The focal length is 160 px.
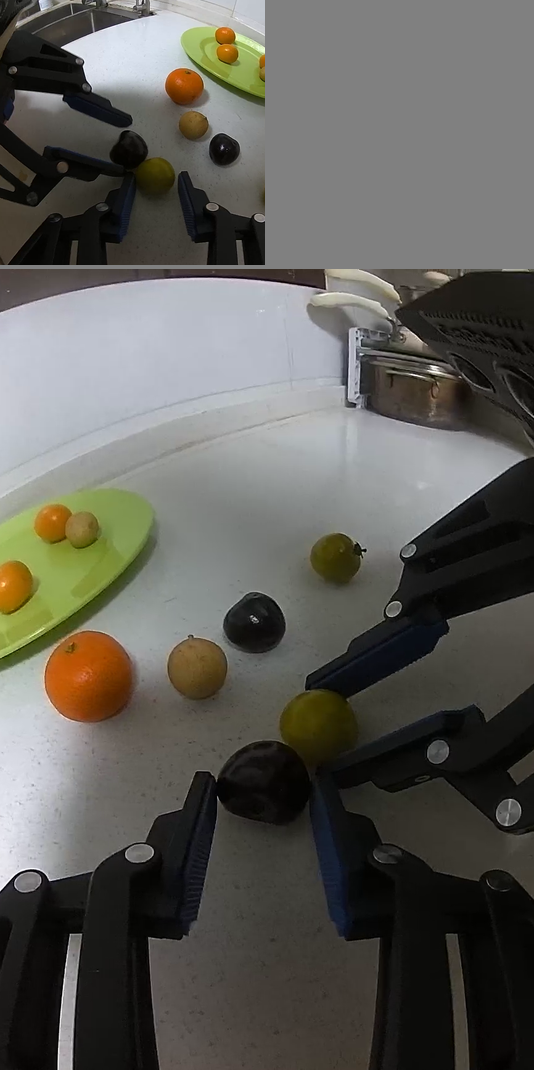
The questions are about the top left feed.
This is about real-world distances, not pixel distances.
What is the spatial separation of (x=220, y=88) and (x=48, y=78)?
191 mm

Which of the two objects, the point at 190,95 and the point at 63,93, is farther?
the point at 190,95

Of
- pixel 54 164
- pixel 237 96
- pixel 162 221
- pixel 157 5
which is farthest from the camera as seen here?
pixel 157 5

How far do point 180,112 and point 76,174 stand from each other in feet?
0.386

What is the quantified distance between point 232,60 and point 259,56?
0.363 feet

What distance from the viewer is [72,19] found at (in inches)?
19.90

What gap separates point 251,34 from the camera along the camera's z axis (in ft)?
0.808

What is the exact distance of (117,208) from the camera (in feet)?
0.256

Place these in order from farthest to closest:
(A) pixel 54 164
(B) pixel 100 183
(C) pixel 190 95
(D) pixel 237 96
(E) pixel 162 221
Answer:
1. (D) pixel 237 96
2. (C) pixel 190 95
3. (B) pixel 100 183
4. (E) pixel 162 221
5. (A) pixel 54 164

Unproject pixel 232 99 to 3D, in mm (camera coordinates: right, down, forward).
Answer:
(122, -42, 172)

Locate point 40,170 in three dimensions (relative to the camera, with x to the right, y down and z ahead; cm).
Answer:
(-5.3, 2.1, 8.1)

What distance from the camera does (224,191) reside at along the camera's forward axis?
0.380ft

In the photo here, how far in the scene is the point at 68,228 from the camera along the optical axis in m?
0.066

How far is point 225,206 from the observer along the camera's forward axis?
0.108 m

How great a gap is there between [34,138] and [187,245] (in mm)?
179

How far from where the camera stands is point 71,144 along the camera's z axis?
0.500ft

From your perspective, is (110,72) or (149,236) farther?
(110,72)

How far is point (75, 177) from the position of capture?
9.9cm

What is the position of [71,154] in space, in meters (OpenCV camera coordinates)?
(-0.039, 0.014, 0.097)

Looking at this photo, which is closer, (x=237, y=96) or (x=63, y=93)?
(x=63, y=93)

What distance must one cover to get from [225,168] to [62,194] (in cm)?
14.7

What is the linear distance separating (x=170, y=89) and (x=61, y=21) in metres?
0.598

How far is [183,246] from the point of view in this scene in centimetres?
9.7
